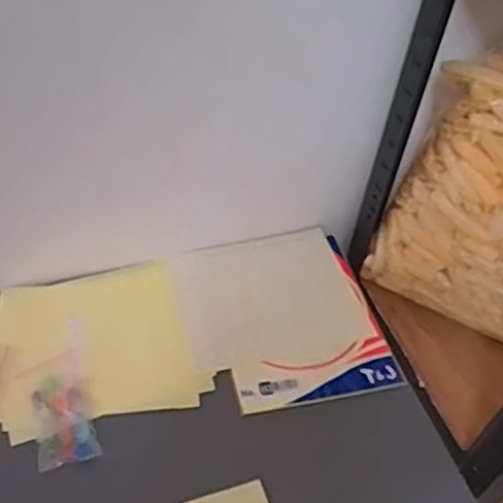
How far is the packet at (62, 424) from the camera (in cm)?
58.7
